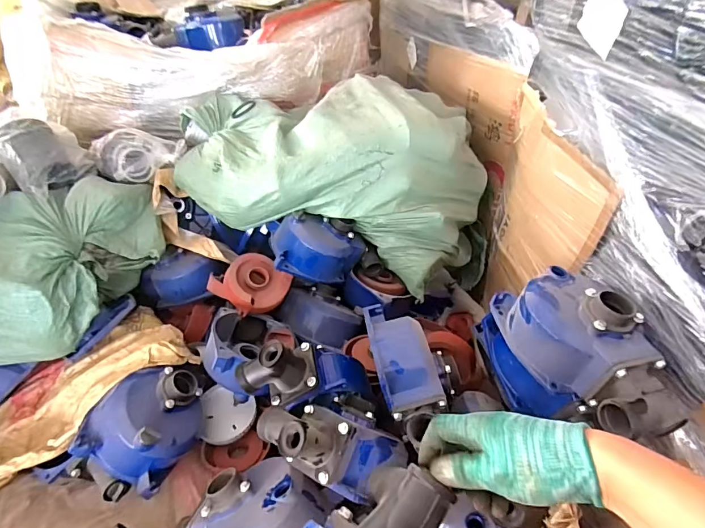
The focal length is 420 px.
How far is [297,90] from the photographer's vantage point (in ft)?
4.316

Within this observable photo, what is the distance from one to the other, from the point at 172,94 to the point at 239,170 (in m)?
0.490

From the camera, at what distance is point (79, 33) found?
120.3 centimetres

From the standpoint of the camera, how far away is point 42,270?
32.64 inches

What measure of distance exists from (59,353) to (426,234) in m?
0.879

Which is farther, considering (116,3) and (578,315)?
(116,3)

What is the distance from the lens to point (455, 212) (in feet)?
3.490

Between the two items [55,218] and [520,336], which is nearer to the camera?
[520,336]

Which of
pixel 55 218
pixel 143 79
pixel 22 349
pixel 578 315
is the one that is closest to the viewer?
pixel 578 315

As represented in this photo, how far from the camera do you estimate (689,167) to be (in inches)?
22.37

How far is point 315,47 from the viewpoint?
4.113 ft

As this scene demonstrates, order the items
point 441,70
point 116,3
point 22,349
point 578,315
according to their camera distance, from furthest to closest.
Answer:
point 116,3, point 441,70, point 22,349, point 578,315

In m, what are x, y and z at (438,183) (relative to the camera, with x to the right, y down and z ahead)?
(0.207, -0.196, 1.011)

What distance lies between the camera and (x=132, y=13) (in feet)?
5.396

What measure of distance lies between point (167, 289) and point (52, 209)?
0.334m

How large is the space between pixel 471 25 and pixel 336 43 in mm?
401

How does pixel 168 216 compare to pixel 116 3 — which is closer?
pixel 168 216

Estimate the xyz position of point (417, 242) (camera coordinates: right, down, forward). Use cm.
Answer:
(16.6, -5.6, 107.5)

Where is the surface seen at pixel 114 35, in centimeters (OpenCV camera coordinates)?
(-68.8, -66.1, 120.6)

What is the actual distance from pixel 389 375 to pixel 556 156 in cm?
54.0

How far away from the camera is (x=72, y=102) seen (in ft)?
4.155

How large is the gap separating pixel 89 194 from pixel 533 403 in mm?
1064

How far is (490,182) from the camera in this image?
1.274 metres
